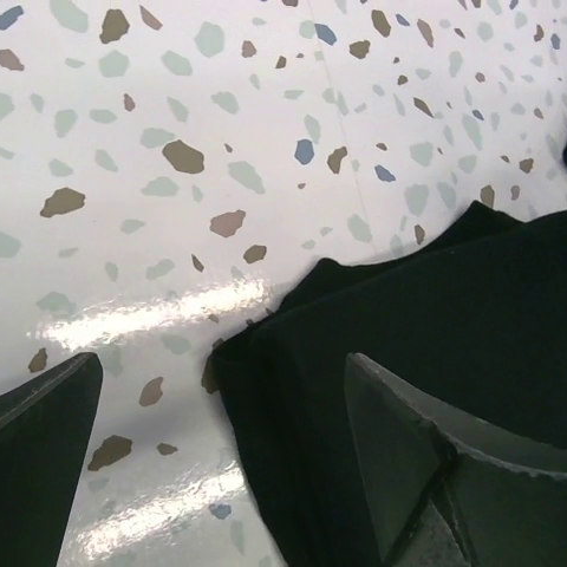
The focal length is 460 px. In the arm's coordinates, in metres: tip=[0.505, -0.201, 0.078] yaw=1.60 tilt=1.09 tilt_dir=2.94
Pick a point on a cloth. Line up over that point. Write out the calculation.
Cloth: at (500, 310)
Spot straight below the gripper: (169, 367)
Error right in the image ~ 0.191 m
Error up in the image ~ 0.034 m
Image right, in the arm's axes = (cos(yaw), sin(yaw)) = (cos(1.60), sin(1.60)) = (-0.029, 1.000)
Image up, in the arm's axes = (-sin(yaw), cos(yaw)) = (-1.000, -0.029)
Move = error right * image right + error up * image up = 0.191 * (-0.029, 1.000) + 0.034 * (-1.000, -0.029) = (-0.040, 0.190) m
Goal = tip + move = (0.505, -0.201) + (-0.040, 0.190) = (0.465, -0.011) m
Distance to move = sqrt((-0.040)**2 + 0.190**2) = 0.194 m
Lined up before moving (within 0.02 m)? 0.194 >= 0.02, so no
